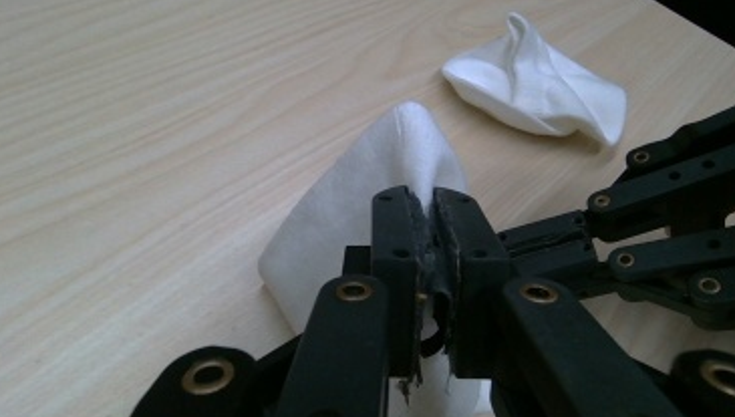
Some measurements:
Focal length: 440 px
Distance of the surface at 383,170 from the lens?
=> 109 mm, roughly.
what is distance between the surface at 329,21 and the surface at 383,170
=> About 192 mm, straight-line.
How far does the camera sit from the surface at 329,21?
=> Approximately 267 mm.
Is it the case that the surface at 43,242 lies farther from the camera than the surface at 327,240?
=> yes
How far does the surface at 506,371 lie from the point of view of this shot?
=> It's about 73 mm away.
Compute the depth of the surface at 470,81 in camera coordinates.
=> Maybe 234 mm.
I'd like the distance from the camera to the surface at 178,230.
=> Somewhere near 170 mm.
